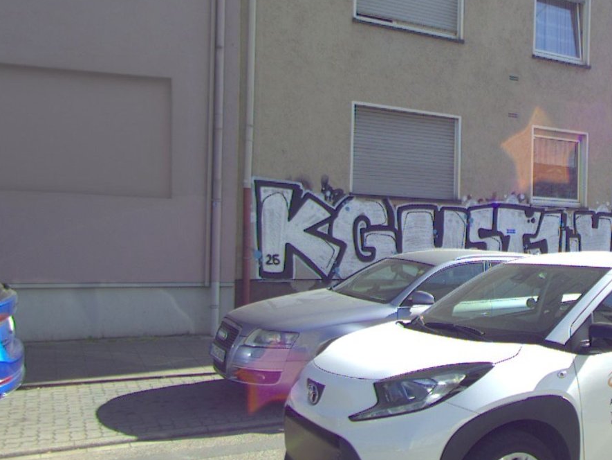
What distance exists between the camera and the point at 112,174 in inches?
404

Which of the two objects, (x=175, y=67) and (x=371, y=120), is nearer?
(x=175, y=67)

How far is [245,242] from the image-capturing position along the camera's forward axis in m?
10.7

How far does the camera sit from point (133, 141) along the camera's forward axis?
33.2 feet

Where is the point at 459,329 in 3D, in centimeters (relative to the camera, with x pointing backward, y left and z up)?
(-405, -93, -58)

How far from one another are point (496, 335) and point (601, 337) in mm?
588

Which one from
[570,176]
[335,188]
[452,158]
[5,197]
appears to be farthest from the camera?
[570,176]

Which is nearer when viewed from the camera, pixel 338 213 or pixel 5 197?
pixel 5 197

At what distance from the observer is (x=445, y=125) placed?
12.0 meters

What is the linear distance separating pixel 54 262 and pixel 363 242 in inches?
175

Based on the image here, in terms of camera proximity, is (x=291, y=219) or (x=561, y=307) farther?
(x=291, y=219)

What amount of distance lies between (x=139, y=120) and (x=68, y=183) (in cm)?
123

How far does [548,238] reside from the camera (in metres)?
12.6

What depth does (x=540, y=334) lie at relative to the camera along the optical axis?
11.7 ft

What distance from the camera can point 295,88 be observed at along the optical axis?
10.9 m

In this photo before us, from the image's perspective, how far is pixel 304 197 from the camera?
11009 mm

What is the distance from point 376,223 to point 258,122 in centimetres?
246

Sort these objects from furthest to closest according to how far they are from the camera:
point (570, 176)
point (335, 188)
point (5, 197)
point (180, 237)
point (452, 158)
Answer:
point (570, 176), point (452, 158), point (335, 188), point (180, 237), point (5, 197)

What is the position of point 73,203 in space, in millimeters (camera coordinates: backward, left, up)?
(-9932, 3025, 333)

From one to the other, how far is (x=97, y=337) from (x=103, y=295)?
56 cm

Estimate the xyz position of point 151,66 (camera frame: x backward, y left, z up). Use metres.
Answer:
(-10.21, 2.09, 2.19)

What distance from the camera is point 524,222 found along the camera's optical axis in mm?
12414

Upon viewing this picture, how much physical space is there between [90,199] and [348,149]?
3.88 metres
